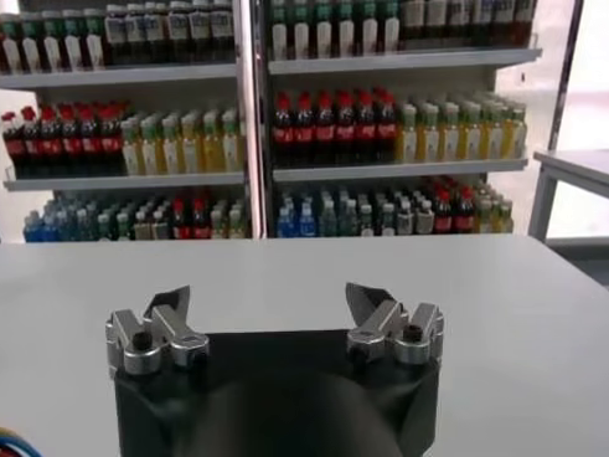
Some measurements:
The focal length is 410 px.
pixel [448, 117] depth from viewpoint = 139 cm
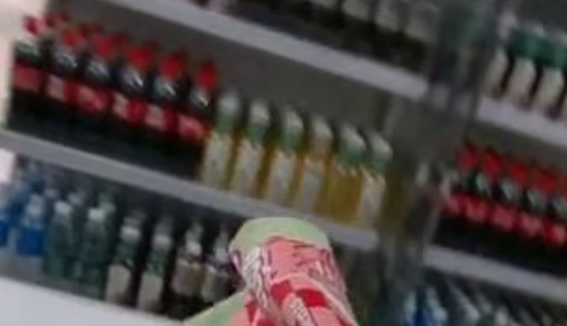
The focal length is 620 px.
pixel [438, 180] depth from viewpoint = 129 cm
